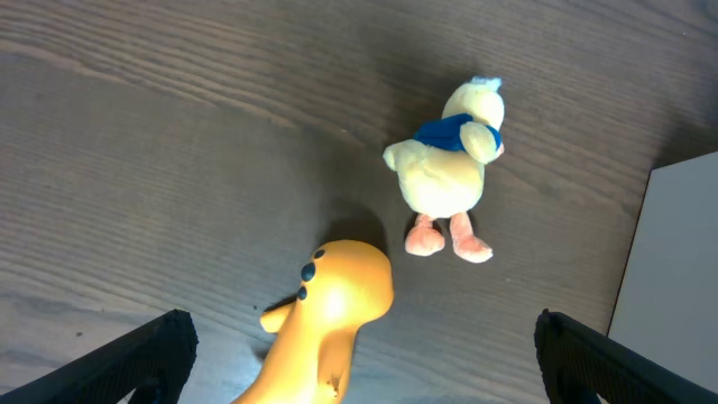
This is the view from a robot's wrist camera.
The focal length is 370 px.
Sliding the orange toy seen at x=344, y=296 over to the fuzzy cloth duck seen at x=438, y=161 would move it in the image in this vertical direction: up.
The fuzzy cloth duck seen at x=438, y=161 is, relative to the gripper in this image, on the right.
As viewed by the camera, the gripper fingers sit, relative to the orange toy seen at x=344, y=296, on the right.
